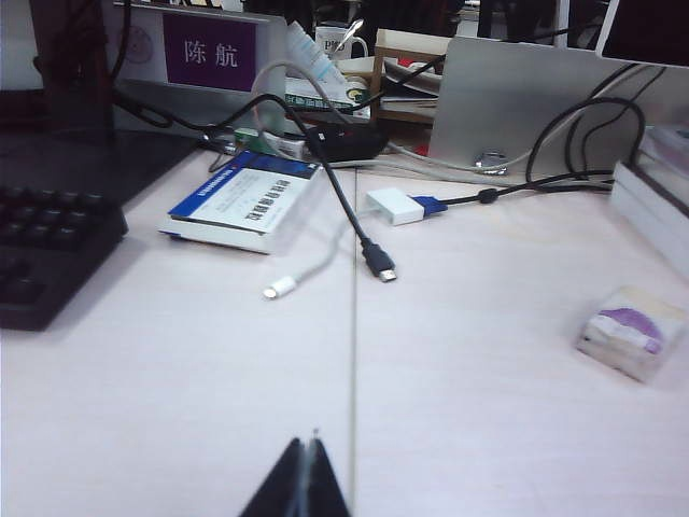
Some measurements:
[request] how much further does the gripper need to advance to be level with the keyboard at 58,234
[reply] 25.0 centimeters.
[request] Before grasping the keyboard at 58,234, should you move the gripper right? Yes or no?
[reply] No.
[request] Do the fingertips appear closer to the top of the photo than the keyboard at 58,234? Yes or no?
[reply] No.
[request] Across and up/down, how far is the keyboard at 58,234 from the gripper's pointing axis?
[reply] Left 20.4 centimeters; down 7.5 centimeters.
